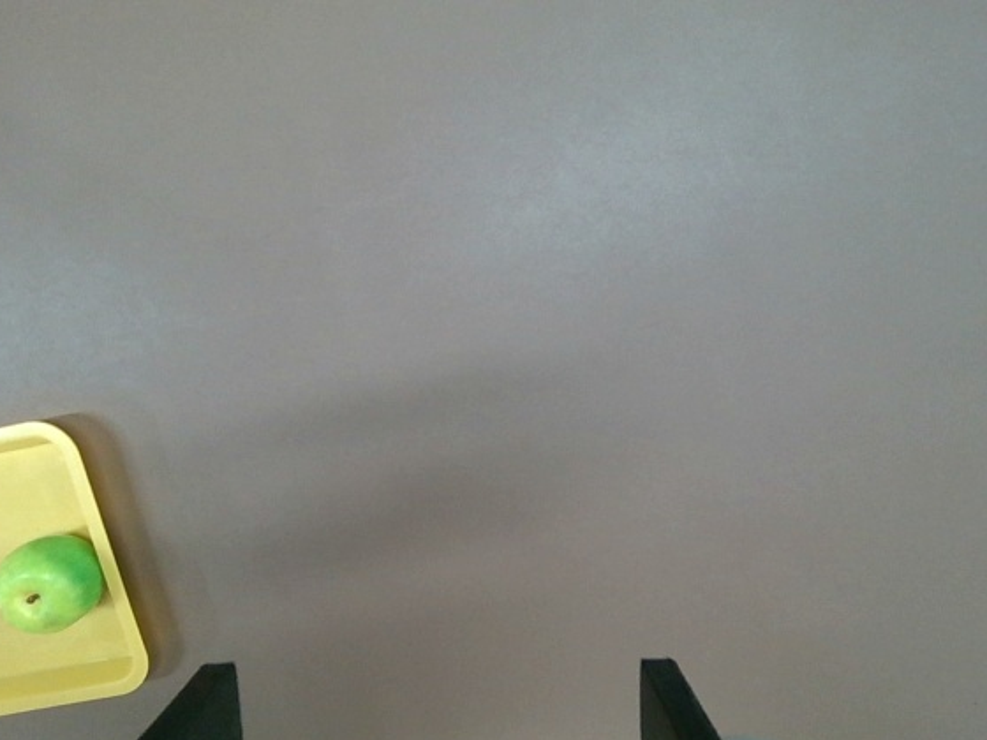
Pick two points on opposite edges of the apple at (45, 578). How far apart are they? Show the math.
Physical size ~ 7.8 cm
Edges: (28, 543), (69, 625)
Apparent size = sqrt((69 - 28)**2 + (625 - 543)**2) = 92 px
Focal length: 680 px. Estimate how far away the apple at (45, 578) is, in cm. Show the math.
Depth = focal length * physical size / apparent size = 680 * 7.8 / 92 = 57.7 cm
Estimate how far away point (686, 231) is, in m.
0.540
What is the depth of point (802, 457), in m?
0.574
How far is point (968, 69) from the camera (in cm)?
50.5
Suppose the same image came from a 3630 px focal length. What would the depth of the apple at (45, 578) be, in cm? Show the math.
Depth = focal length * physical size / apparent size = 3630 * 7.8 / 92 = 307.8 cm
